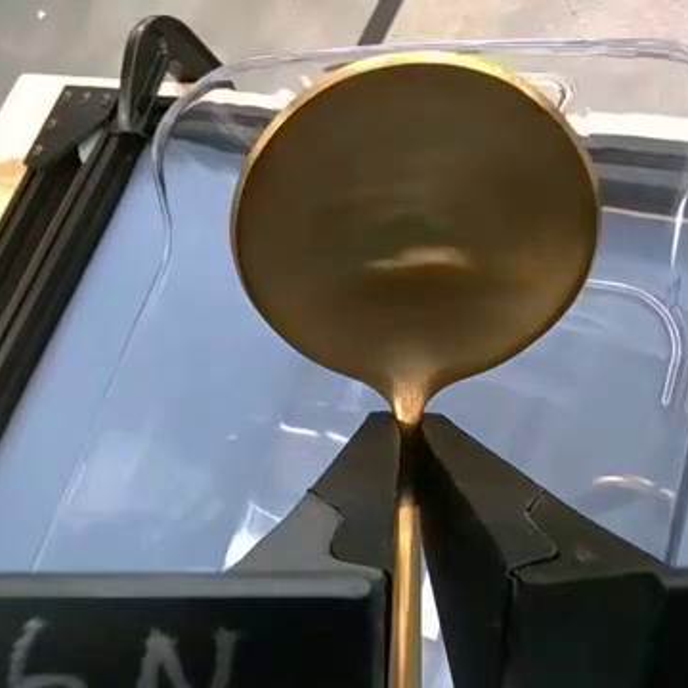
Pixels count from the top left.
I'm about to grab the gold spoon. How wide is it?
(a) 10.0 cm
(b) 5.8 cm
(b) 5.8 cm
